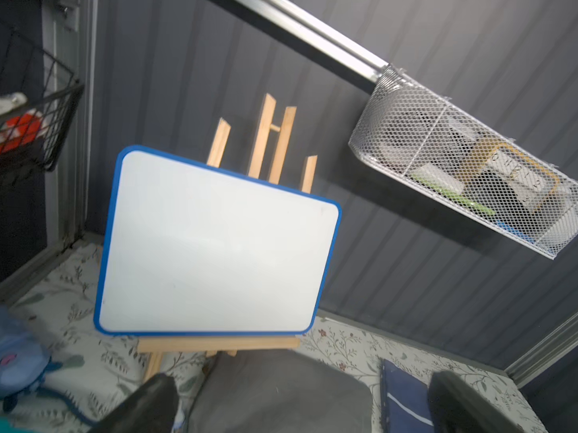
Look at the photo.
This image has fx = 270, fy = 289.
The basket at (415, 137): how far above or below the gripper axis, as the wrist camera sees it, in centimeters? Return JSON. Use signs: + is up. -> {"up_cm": 3.5}
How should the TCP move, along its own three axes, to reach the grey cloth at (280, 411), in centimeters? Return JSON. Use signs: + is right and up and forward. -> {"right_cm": -2.6, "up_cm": -28.3, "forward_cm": 16.3}
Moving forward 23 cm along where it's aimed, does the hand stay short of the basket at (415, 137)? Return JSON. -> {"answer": true}
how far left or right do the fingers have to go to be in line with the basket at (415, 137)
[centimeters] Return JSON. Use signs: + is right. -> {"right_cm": 15.5}
